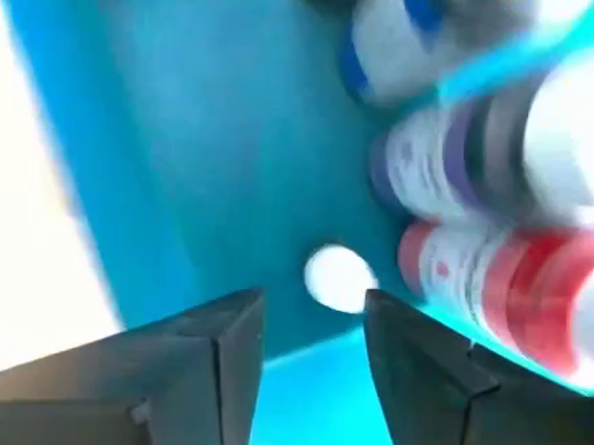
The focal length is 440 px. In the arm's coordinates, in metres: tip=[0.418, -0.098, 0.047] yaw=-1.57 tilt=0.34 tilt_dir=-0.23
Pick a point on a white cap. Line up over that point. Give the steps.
White cap: at (337, 276)
Spot straight below the gripper: (300, 286)
Offset right in the image ~ 0.010 m
Offset up in the image ~ 0.004 m
Image right, in the arm's axes = (cos(yaw), sin(yaw)) = (cos(-1.57), sin(-1.57)) = (0.001, -1.000)
Image up, in the arm's axes = (-sin(yaw), cos(yaw)) = (1.000, 0.001)
Move = offset right * image right + offset up * image up = 0.010 * (0.001, -1.000) + 0.004 * (1.000, 0.001) = (0.004, -0.010) m
Goal = tip + move = (0.418, -0.098) + (0.004, -0.010) = (0.422, -0.108) m
Length of the move = sqrt(0.004**2 + (-0.010)**2) = 0.011 m
Lined up before moving (within 0.02 m)? 0.011 < 0.02, so yes
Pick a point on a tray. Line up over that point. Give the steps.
Tray: at (311, 311)
Spot straight below the gripper: (300, 286)
Offset right in the image ~ 0.005 m
Offset up in the image ~ -0.010 m
Image right, in the arm's axes = (cos(yaw), sin(yaw)) = (cos(-1.57), sin(-1.57)) = (0.001, -1.000)
Image up, in the arm's axes = (-sin(yaw), cos(yaw)) = (1.000, 0.001)
Move = offset right * image right + offset up * image up = 0.005 * (0.001, -1.000) + (-0.010) * (1.000, 0.001) = (-0.010, -0.005) m
Goal = tip + move = (0.418, -0.098) + (-0.010, -0.005) = (0.408, -0.103) m
Length of the move = sqrt((-0.010)**2 + (-0.005)**2) = 0.011 m
Lined up before moving (within 0.02 m)? 0.011 < 0.02, so yes
